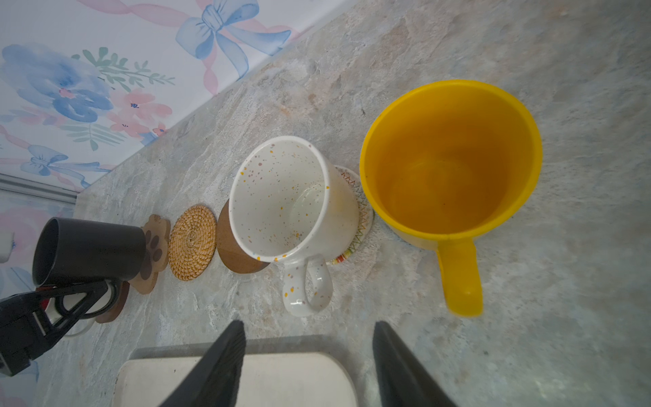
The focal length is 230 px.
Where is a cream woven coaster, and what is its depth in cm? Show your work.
Pixel: (195, 226)
Endpoints: (191, 279), (194, 206)
Size in the image = √((194 − 191)² + (279 − 206)²) = 73 px
True size ≈ 10.5 cm
Depth = focal length × true size / size in the image = 230 × 10.5 / 73 = 33.1 cm
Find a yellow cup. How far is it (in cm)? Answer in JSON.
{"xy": [451, 161], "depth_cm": 19.4}
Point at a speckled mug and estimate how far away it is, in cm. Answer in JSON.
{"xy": [292, 205], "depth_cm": 26.1}
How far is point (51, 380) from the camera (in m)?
0.469
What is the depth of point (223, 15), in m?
0.338
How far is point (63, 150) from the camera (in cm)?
52.8
